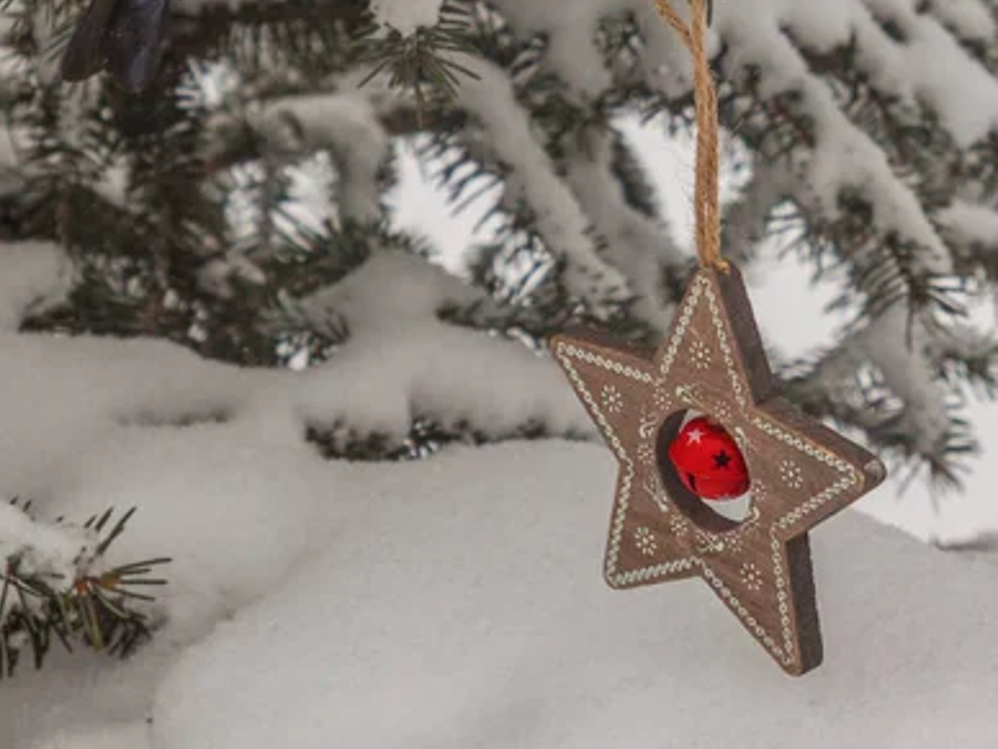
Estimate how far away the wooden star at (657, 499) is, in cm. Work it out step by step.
Edge pixels: (560, 336), (813, 671)
Actual size: about 9.1 cm
Apparent size = sqrt((813 - 560)^2 + (671 - 336)^2) = 420 px
Focal length: about 15710 px
Distance = focal length * actual size / apparent size = 15710 * 9.1 / 420 = 340.4 cm
